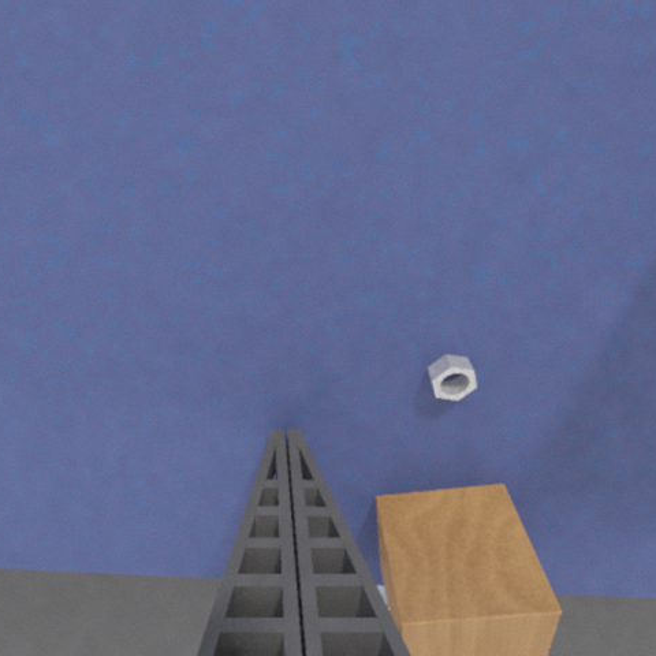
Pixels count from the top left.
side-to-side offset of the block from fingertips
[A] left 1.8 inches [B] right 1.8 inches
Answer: B
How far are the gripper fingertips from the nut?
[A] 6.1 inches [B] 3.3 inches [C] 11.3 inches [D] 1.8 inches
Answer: D
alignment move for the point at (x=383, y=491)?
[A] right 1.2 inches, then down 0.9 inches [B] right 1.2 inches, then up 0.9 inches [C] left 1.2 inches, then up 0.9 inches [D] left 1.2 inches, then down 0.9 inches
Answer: A
